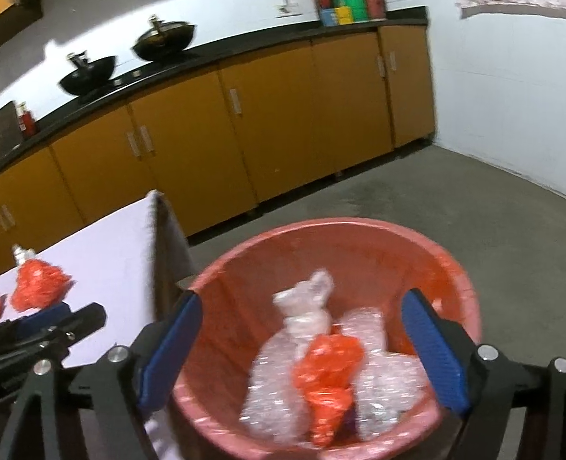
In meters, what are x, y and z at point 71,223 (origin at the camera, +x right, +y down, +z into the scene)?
(-0.912, -0.016, 1.025)

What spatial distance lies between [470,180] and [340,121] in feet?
2.283

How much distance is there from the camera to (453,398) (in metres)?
0.063

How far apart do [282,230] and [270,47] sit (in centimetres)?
99.6

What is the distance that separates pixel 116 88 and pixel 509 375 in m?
1.280

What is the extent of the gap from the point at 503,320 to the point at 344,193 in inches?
36.55

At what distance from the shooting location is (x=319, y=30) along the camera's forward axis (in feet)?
3.415

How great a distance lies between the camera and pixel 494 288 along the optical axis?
69.9cm

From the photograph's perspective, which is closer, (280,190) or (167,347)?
(167,347)

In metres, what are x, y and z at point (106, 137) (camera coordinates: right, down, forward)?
(-0.689, -0.347, 0.948)

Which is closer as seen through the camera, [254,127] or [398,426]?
[398,426]

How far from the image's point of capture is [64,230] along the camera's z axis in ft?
3.347

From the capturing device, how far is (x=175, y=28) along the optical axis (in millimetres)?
981

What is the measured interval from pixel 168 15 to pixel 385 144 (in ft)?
4.634

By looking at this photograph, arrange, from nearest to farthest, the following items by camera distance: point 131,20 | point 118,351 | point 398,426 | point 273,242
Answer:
1. point 118,351
2. point 398,426
3. point 273,242
4. point 131,20

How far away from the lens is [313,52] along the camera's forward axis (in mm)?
1090

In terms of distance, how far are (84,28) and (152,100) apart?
2.829ft

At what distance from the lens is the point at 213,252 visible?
123.4 cm

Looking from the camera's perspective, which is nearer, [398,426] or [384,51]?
[398,426]

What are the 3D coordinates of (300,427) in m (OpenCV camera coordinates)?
(0.013, 0.182, 0.226)

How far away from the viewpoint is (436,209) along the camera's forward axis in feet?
3.568

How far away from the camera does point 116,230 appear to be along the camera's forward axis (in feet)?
1.535

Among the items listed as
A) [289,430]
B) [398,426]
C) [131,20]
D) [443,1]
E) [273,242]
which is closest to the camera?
[398,426]
